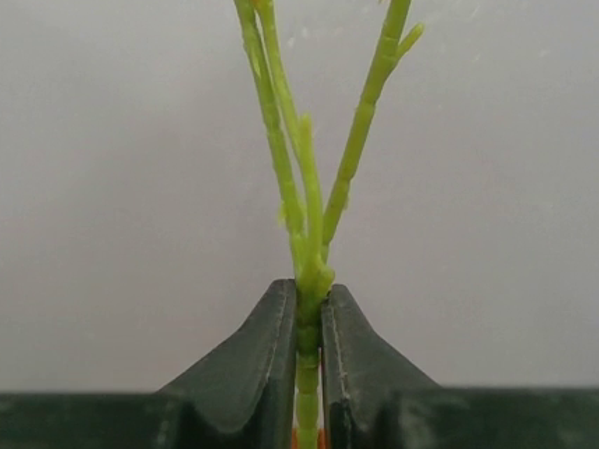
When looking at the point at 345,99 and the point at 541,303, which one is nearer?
the point at 345,99

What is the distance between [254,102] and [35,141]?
7.50 inches

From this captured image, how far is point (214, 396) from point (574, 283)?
599mm

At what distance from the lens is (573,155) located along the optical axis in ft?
1.79

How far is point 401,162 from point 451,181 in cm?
5.2

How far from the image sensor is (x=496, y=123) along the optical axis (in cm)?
53.1

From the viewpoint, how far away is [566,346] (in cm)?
63.4

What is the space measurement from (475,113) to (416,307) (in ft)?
0.66

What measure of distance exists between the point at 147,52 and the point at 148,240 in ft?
0.56

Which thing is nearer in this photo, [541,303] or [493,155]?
[493,155]

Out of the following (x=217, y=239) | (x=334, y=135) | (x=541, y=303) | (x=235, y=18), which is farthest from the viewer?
(x=541, y=303)

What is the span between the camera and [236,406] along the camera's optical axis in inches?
2.97

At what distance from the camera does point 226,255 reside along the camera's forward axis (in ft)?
1.88

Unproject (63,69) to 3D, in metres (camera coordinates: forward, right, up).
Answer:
(0.499, -0.193, 0.128)

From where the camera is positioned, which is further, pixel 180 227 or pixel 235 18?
pixel 180 227

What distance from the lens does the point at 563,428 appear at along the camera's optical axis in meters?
0.03

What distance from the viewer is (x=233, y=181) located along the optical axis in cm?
54.5

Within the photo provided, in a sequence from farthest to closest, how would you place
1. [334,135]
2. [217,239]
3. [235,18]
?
[217,239], [334,135], [235,18]

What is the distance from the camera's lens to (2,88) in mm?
503

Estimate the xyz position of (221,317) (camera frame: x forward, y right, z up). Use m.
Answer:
(0.602, -0.077, -0.092)

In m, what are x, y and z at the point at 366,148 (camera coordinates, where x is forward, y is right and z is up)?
(0.537, 0.060, 0.068)

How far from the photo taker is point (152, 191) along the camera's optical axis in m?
0.55
